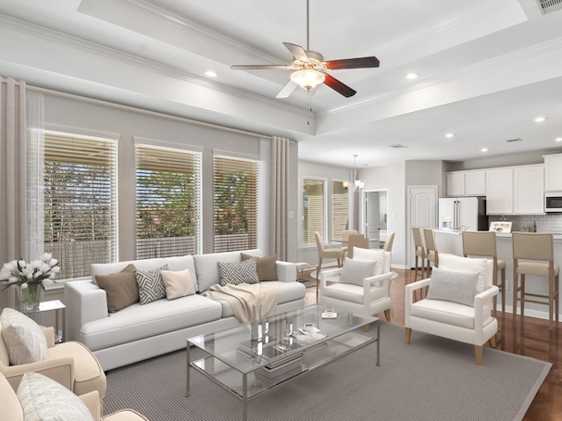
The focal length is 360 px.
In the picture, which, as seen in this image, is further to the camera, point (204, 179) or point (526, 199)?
point (526, 199)

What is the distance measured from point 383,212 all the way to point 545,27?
272 inches

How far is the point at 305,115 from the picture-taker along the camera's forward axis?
221 inches

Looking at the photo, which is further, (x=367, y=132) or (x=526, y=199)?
(x=526, y=199)

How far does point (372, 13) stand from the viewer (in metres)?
3.03

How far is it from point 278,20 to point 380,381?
126 inches

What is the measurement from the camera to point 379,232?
9617 mm

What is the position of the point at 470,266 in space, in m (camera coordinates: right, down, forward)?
(1.88, 0.55, 3.28)

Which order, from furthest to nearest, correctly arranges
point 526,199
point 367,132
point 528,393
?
point 526,199 → point 367,132 → point 528,393

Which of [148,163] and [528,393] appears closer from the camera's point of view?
[528,393]

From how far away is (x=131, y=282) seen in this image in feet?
12.5

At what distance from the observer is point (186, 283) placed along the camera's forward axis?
13.1ft

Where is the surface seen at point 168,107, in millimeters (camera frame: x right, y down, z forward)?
(-1256, -1213, 4519)

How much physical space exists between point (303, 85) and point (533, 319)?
395 centimetres

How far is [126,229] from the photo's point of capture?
4.54 meters

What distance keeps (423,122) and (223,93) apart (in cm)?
266

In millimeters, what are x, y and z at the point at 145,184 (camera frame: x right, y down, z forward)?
(-1569, -316, 4690)

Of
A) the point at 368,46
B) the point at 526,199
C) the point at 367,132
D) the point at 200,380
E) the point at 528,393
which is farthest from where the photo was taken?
the point at 526,199

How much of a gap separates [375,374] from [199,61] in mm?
3428

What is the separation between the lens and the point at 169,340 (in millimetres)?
3514

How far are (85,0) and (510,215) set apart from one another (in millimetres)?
7717

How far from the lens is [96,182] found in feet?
14.4

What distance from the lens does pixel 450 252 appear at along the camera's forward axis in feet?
17.5
